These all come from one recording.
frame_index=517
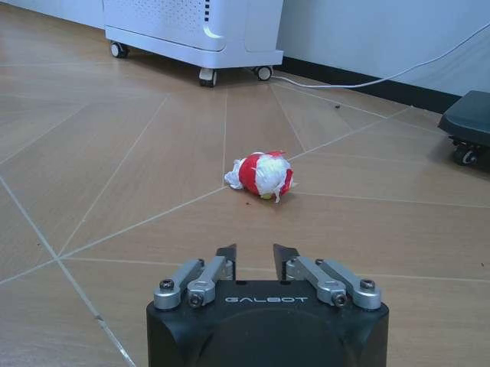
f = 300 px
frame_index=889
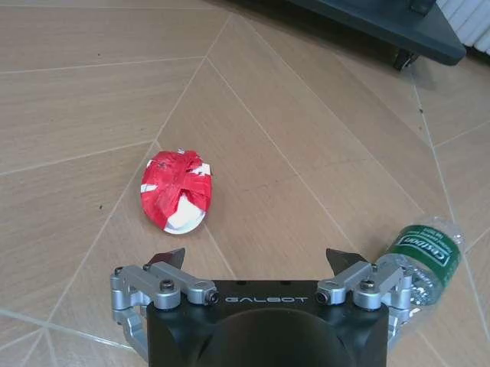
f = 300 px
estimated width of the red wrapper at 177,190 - 6.3 centimeters.
